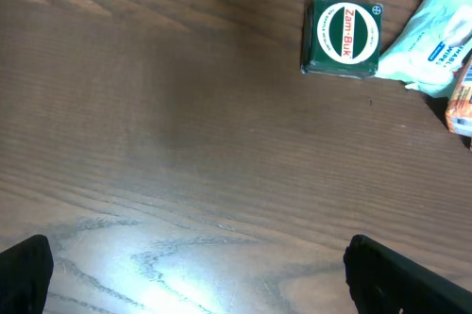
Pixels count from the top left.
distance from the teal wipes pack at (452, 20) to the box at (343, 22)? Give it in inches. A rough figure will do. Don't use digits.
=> four inches
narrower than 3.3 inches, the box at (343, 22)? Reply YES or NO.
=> YES
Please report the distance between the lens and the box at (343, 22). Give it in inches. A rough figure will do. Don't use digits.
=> ten inches
